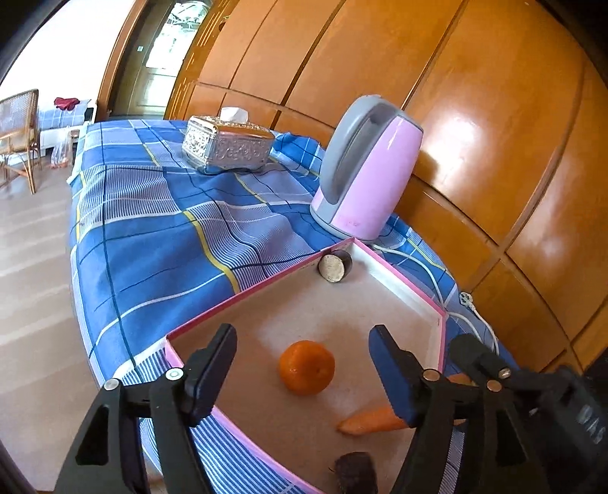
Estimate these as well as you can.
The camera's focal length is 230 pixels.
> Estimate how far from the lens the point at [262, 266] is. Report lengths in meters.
That's 0.245 meters.
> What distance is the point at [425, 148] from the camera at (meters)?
I'd estimate 0.453 meters.
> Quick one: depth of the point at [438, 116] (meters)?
About 0.405 meters.
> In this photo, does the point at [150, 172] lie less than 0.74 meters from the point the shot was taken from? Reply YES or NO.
YES
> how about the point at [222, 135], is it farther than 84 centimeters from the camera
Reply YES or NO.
NO
